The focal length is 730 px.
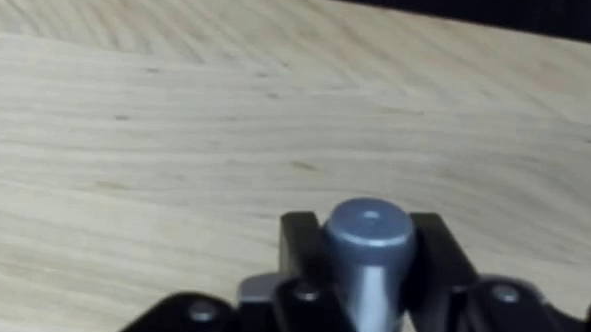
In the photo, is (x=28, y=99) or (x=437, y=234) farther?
(x=28, y=99)

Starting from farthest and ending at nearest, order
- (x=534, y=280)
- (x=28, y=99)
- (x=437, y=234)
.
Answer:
(x=534, y=280) → (x=28, y=99) → (x=437, y=234)

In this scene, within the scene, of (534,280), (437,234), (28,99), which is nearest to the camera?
(437,234)

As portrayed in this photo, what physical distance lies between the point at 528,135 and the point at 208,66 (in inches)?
3.82

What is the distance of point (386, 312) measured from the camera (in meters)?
0.166

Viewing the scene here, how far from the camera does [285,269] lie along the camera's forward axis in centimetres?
15.5

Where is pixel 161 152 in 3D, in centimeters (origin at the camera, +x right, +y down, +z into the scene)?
(-4.0, -0.4, 21.3)

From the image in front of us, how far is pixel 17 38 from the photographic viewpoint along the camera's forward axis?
0.204 meters

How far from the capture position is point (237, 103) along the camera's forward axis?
21.4 centimetres

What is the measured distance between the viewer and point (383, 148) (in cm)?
22.1

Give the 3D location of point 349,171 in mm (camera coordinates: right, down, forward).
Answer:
(16, 2, 220)

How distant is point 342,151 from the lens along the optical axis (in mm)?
219

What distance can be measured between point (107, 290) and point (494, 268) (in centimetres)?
11.8

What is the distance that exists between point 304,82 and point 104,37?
0.194 feet

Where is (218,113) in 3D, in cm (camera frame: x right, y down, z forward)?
(-2.3, -1.5, 21.4)

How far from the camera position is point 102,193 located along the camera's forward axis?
0.213m

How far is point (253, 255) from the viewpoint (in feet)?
0.723

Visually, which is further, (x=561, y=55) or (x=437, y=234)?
(x=561, y=55)

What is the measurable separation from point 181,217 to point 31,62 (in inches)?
2.45

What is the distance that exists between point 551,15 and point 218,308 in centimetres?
108.4

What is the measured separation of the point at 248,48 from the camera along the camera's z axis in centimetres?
21.2

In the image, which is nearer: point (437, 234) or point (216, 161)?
point (437, 234)
